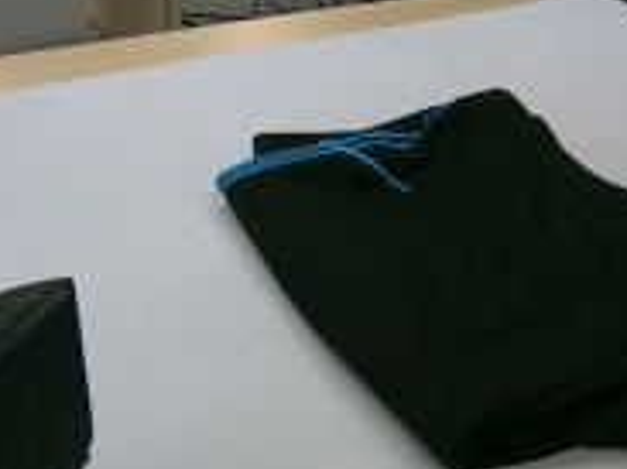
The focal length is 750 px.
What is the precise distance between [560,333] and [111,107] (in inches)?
11.39

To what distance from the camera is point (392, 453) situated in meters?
0.251

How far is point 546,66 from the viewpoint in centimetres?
53.7

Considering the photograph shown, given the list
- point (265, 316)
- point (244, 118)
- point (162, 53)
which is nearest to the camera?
point (265, 316)

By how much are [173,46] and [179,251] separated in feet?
0.908

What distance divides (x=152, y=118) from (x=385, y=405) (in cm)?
23.8

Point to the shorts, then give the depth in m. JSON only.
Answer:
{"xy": [498, 275], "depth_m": 0.303}

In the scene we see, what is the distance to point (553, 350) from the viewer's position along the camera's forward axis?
0.854ft

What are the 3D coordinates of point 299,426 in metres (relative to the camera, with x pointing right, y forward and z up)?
(-0.004, 0.260, -0.067)

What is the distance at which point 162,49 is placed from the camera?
0.557 meters

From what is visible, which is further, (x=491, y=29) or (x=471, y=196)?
(x=491, y=29)

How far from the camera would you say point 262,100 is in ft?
1.511

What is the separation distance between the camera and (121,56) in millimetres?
545

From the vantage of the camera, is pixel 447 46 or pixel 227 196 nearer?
pixel 227 196

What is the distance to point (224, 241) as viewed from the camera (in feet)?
1.128

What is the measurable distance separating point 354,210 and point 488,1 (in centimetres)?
43.5

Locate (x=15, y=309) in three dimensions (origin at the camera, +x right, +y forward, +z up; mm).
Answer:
(-29, 76, -7)

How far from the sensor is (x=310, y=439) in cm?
25.4
